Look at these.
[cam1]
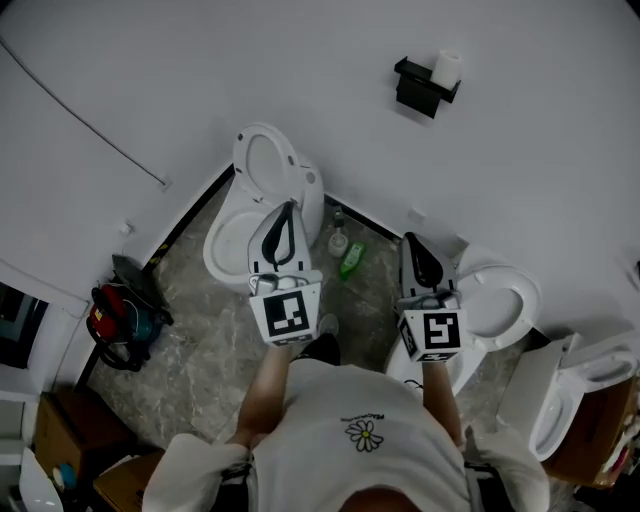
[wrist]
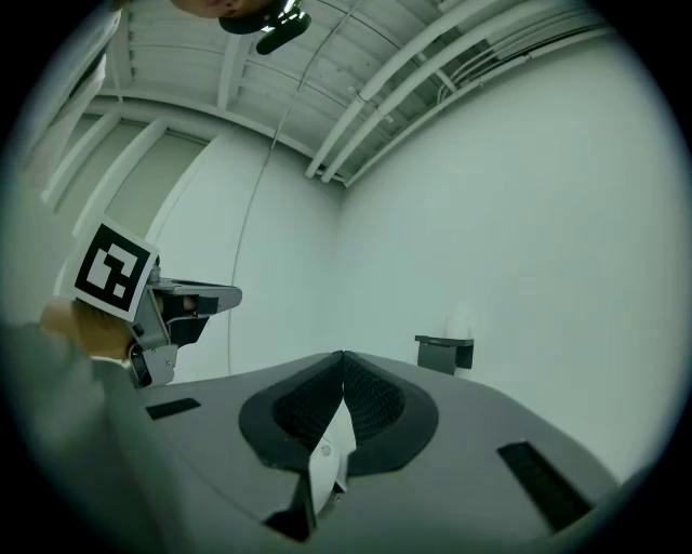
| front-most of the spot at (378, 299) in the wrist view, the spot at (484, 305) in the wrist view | spot at (484, 305) in the wrist view |
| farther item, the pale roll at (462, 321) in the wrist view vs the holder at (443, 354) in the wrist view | pale roll |
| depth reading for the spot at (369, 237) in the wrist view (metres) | 1.120 |
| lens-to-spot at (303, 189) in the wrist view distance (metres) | 1.474 |
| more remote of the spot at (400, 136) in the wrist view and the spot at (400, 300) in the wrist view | spot at (400, 136) in the wrist view |
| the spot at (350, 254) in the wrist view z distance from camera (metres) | 1.251 |
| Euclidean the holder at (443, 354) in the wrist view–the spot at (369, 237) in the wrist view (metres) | 0.870 |
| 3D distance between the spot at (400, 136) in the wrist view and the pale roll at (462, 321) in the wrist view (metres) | 1.321 |
